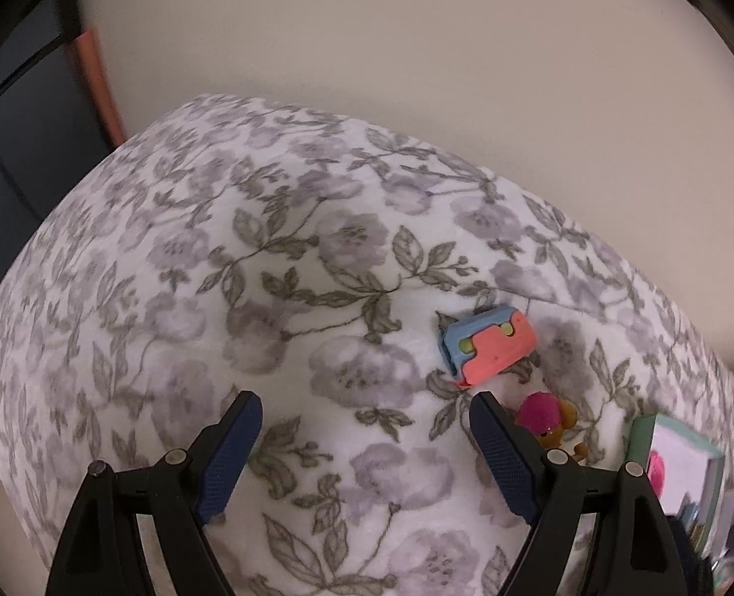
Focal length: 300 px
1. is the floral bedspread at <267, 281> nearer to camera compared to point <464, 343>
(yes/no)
no
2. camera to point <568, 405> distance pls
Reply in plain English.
16.0 cm or so.
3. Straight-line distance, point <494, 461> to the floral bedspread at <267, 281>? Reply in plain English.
The distance is about 20.7 cm.
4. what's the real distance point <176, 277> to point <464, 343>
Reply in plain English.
Estimated: 24.7 cm.
